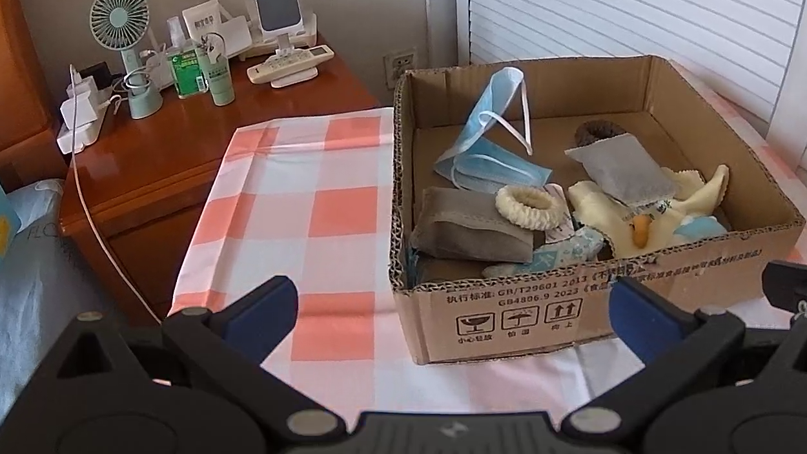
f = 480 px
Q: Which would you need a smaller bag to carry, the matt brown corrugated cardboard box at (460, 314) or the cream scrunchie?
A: The cream scrunchie.
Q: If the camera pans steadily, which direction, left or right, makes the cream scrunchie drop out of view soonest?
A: Left.
